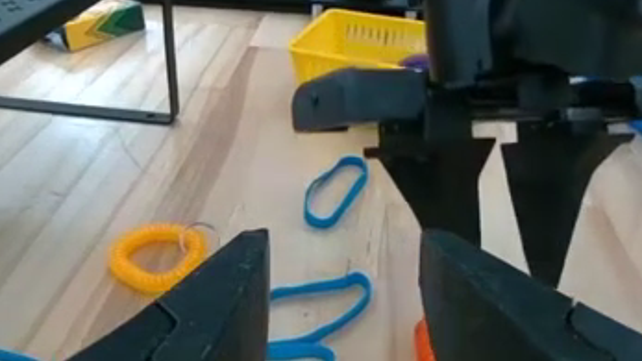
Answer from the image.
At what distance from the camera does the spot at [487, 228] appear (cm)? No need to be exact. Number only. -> 37
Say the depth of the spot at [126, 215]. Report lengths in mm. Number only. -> 358
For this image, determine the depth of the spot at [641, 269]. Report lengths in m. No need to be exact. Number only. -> 0.34
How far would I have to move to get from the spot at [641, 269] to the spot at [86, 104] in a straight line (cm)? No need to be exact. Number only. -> 41
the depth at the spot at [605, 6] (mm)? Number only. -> 204
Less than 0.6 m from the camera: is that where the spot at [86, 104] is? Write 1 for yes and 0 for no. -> 1
